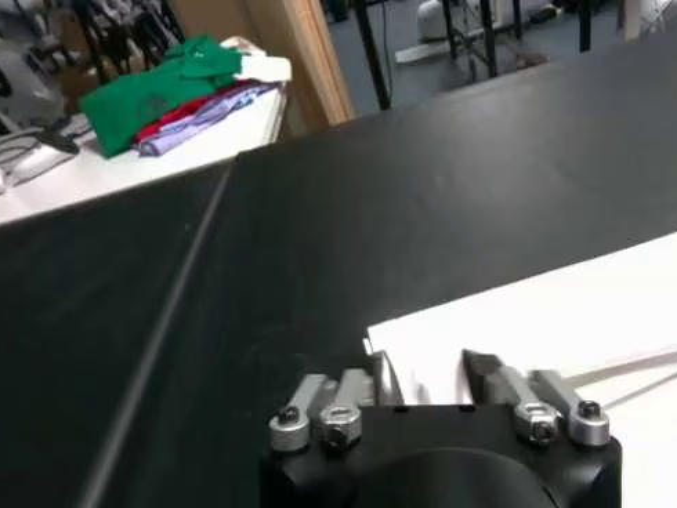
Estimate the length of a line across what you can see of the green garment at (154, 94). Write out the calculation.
Physical size: about 28.2 cm
Edge pixels: (94, 128), (235, 51)
Apparent size = sqrt((235 - 94)^2 + (128 - 51)^2) = 161 px
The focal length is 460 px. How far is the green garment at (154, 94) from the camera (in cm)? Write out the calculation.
Depth = focal length * physical size / apparent size = 460 * 28.2 / 161 = 80.6 cm
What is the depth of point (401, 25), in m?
4.351
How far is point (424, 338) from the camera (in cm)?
26.0
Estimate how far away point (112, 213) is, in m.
0.577
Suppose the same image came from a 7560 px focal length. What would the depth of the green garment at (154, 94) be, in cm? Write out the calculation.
Depth = focal length * physical size / apparent size = 7560 * 28.2 / 161 = 1324.2 cm
